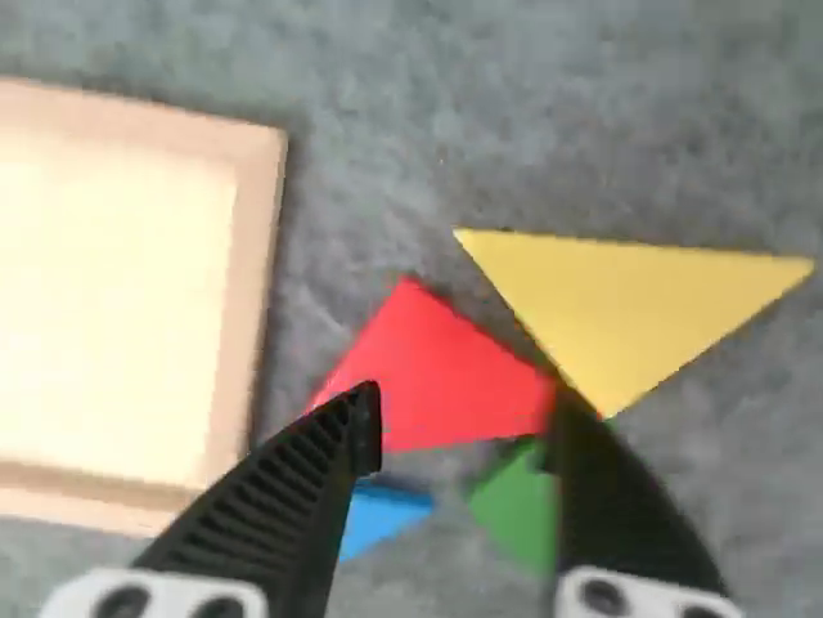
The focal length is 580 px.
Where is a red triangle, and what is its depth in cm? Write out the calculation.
Location: (437, 367)
Endpoints: (401, 451), (486, 333)
Span in the image = √((486 - 401)² + (451 - 333)²) = 145 px
Actual span ≈ 4.2 cm
Depth = focal length · actual span / span in the image = 580 · 4.2 / 145 = 16.8 cm
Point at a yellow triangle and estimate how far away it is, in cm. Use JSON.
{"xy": [619, 310], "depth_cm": 15.0}
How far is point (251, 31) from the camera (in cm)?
14.8
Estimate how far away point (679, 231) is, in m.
0.164
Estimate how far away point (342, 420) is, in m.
0.120
